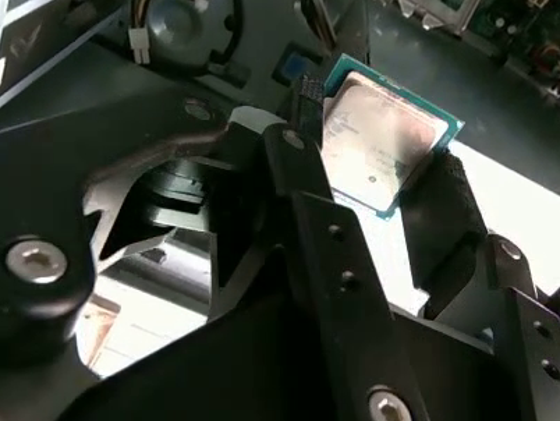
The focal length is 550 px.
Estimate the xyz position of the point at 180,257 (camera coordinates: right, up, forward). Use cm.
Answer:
(-3.4, -1.6, 20.0)

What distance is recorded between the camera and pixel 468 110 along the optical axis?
0.205 metres

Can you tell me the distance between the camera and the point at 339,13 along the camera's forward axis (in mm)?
299

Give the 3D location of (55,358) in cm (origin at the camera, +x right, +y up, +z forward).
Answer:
(-2.7, -1.8, 7.0)

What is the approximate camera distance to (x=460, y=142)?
0.563 ft

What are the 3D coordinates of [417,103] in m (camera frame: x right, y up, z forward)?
(0.035, 0.027, 0.138)

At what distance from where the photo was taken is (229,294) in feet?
0.331

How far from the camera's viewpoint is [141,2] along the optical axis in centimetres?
29.5

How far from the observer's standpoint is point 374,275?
0.085 meters

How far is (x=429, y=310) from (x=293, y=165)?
0.047 meters

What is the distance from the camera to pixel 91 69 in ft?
0.959

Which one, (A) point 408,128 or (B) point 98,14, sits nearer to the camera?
(A) point 408,128

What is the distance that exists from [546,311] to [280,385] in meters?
0.056

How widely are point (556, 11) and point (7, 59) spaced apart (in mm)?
255

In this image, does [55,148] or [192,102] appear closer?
[55,148]

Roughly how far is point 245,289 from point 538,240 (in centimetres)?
13.5

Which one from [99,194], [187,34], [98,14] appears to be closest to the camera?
[99,194]

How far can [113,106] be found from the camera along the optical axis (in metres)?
0.100

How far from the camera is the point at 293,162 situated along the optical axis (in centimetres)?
10.7

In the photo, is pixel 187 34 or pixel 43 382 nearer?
pixel 43 382

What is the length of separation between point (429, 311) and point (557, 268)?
0.331ft

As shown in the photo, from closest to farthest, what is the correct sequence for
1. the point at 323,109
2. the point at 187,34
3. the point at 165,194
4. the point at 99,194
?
the point at 99,194, the point at 165,194, the point at 323,109, the point at 187,34
